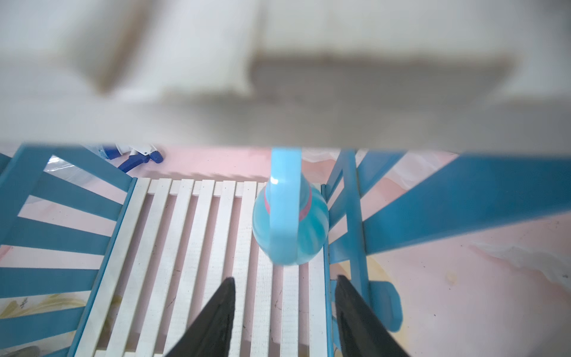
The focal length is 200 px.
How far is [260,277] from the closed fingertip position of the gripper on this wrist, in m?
0.164

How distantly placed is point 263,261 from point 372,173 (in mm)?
176

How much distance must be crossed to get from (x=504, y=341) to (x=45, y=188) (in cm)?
50.6

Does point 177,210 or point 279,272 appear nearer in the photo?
point 279,272

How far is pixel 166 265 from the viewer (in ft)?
0.817

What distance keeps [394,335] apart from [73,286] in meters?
0.365

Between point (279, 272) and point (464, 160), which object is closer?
point (464, 160)

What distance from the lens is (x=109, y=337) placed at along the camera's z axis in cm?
22.5

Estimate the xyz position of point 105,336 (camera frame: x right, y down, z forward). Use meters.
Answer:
(-0.200, 0.170, 0.225)

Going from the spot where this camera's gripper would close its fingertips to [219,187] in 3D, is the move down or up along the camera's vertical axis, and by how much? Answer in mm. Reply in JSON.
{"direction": "up", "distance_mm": 33}

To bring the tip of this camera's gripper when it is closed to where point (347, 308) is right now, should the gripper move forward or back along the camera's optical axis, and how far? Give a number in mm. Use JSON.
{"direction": "back", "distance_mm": 18}

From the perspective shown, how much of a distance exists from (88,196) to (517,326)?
518 mm

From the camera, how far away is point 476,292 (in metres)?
0.248

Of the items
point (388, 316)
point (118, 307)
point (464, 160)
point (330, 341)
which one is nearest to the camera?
point (464, 160)

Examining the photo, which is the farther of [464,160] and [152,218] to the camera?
[152,218]

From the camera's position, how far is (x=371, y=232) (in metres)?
0.125

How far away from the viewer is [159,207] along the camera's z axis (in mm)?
279

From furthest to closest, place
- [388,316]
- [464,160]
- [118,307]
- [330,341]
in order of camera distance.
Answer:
[118,307] > [330,341] > [388,316] > [464,160]

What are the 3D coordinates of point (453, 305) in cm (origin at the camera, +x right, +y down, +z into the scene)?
(20.8, 14.9, 24.3)

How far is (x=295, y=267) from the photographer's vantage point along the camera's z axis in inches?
9.67

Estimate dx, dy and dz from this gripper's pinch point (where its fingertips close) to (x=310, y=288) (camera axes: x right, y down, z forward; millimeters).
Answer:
(32, 75, 142)

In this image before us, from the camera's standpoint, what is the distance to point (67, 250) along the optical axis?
0.211m

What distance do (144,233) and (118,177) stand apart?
79 millimetres

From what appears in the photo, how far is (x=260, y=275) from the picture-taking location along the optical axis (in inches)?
9.58

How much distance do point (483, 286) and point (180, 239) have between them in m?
0.390

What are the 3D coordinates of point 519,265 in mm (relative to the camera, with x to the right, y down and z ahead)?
(308, 111, 259)

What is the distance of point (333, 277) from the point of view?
0.255m
